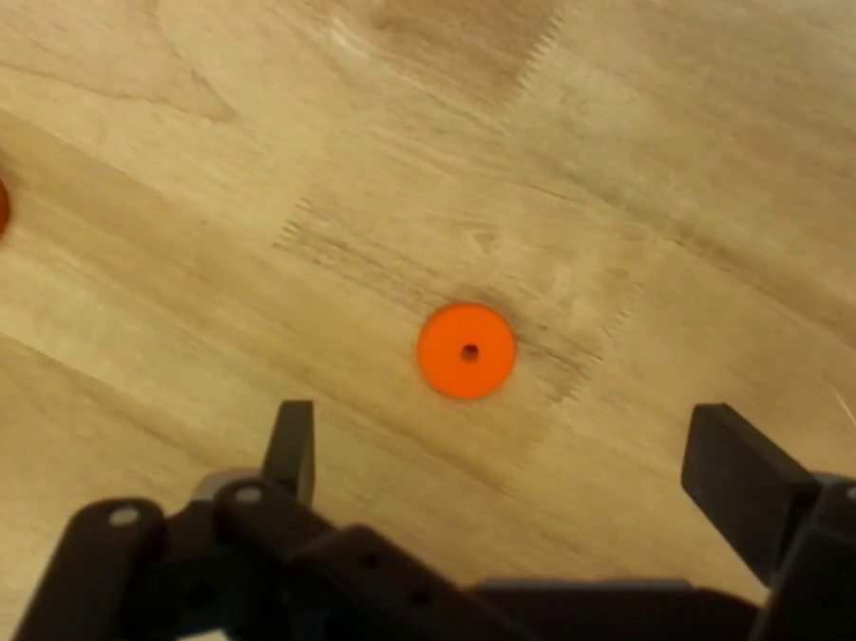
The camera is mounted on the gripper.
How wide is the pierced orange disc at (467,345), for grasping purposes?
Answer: 1.5 inches
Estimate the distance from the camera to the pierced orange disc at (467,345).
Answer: 10.4 inches
